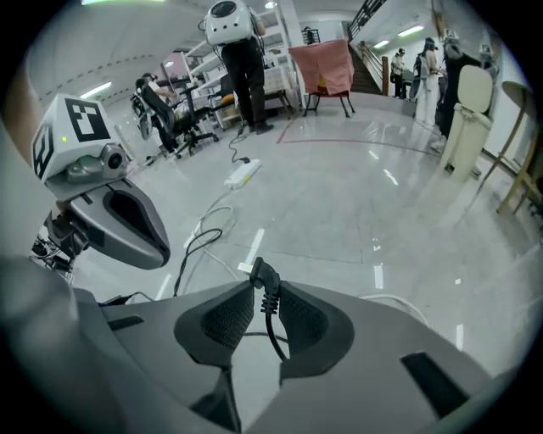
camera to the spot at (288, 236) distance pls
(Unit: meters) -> The camera is 0.352 m from the spot at (288, 236).
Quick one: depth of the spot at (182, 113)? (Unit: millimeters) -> Depth: 1095 mm.
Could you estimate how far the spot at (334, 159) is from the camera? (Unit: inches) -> Its depth is about 22.1 in.
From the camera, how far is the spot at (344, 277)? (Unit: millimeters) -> I'd say 248 mm.
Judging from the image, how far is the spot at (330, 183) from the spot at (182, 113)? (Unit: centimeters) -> My estimate is 176.0 cm.
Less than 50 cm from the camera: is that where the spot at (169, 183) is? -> No
